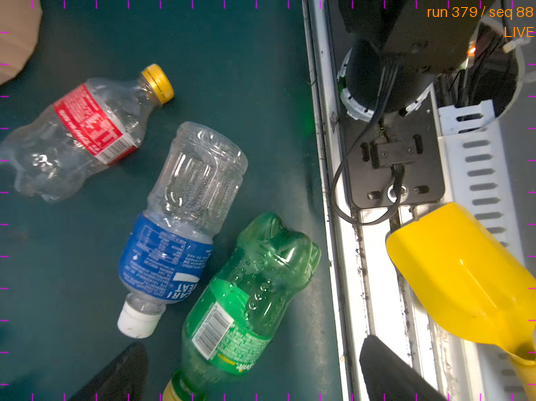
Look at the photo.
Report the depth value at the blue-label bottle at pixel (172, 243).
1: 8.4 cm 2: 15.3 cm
2
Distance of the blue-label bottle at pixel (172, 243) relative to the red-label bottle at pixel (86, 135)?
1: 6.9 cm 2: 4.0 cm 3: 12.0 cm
3
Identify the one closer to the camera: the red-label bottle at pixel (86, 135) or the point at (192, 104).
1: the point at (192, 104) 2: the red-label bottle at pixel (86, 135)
2
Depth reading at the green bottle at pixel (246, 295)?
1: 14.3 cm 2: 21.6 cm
1
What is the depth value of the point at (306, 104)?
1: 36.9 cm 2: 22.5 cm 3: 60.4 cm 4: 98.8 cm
2
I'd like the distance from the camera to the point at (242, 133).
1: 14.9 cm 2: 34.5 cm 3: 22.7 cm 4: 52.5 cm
3
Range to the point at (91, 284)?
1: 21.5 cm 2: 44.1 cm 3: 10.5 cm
1
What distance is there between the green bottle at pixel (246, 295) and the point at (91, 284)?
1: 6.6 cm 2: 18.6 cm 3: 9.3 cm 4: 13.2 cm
2
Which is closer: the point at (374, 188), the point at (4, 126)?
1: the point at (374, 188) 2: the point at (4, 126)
1
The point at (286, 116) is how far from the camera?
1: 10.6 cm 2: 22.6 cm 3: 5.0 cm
2
